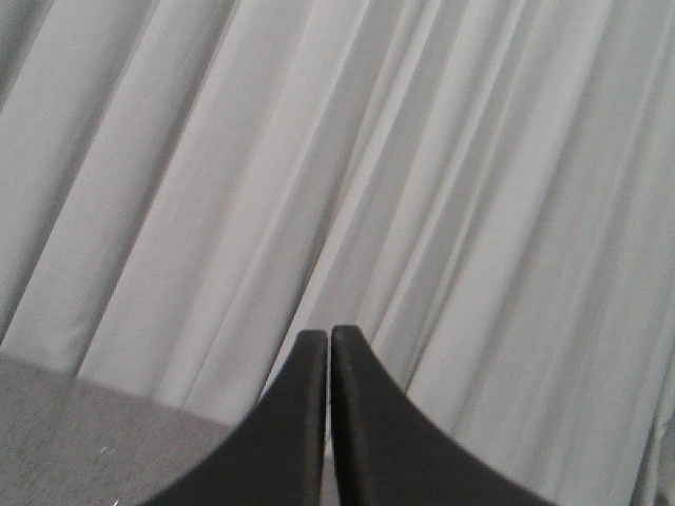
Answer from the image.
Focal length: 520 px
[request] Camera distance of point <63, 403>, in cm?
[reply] about 75.9 centimetres
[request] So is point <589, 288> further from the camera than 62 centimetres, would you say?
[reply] yes
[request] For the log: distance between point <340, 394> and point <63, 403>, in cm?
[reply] about 79.1 centimetres
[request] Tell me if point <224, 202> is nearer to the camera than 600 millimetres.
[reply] no
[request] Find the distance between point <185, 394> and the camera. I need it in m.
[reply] about 0.838 metres
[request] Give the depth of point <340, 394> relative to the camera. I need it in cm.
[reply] about 9.7 centimetres
